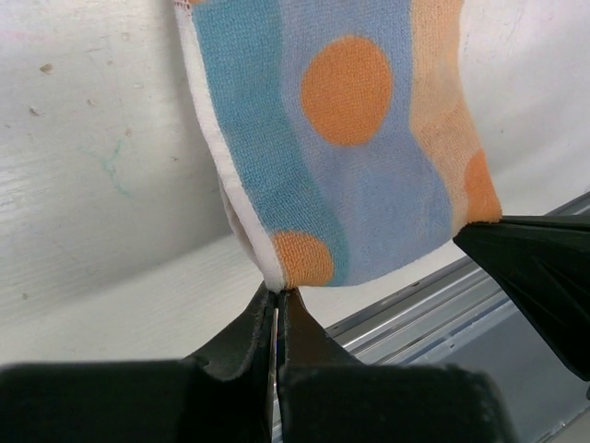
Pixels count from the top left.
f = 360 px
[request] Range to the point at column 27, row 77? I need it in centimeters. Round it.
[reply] roughly 12 cm
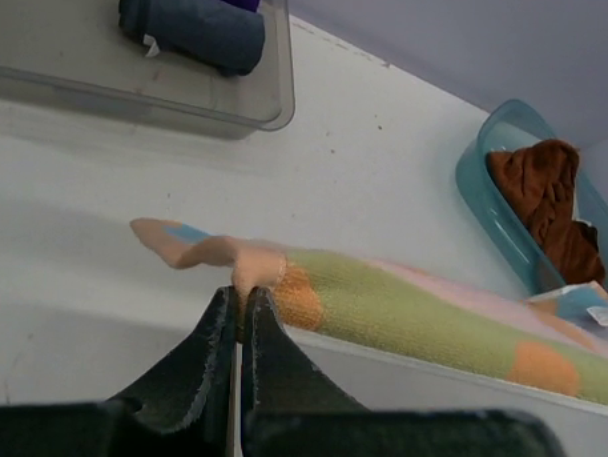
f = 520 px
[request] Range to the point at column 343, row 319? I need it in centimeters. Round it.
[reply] roughly 16 cm
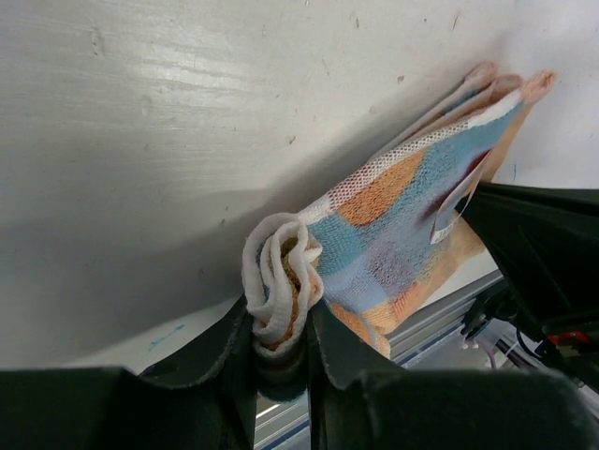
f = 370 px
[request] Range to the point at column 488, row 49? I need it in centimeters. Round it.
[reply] roughly 16 cm
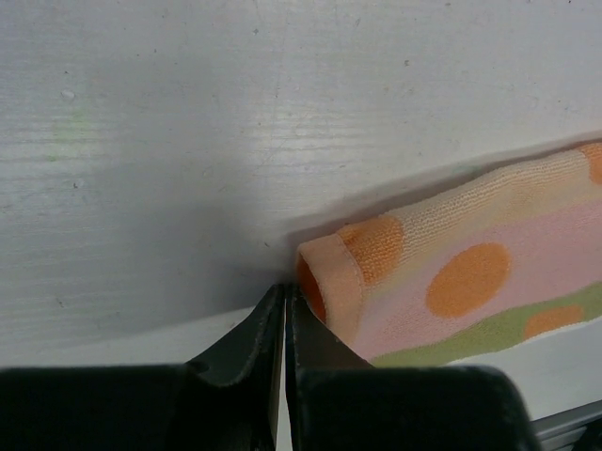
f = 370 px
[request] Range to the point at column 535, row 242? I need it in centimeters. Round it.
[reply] roughly 18 cm
